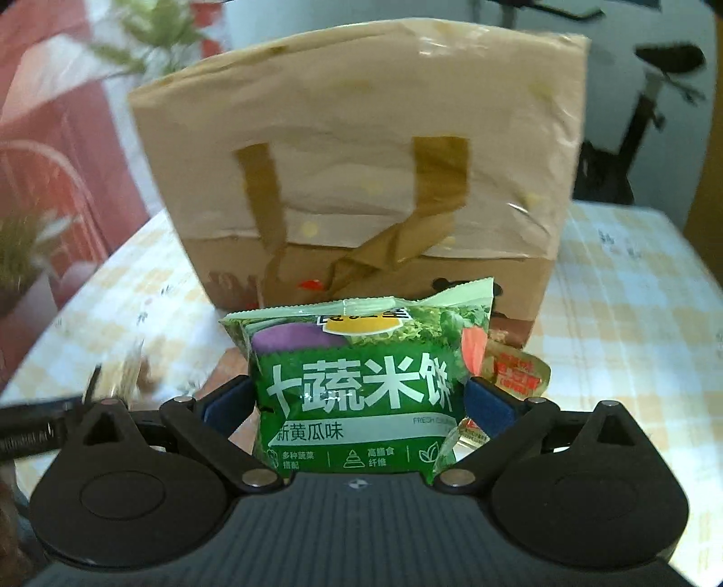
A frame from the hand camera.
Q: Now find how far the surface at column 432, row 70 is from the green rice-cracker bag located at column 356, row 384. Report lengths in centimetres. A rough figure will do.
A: Approx. 14 cm.
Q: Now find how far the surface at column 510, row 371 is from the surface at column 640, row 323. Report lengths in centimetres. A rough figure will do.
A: Approx. 16 cm.
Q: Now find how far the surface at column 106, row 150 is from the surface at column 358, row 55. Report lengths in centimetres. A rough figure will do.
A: Approx. 58 cm.
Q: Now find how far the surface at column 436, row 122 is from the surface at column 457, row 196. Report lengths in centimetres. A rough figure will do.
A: Approx. 4 cm.
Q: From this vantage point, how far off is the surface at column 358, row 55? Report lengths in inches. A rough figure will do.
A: Approx. 5 in.
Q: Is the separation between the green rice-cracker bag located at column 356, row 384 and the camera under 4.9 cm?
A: No.
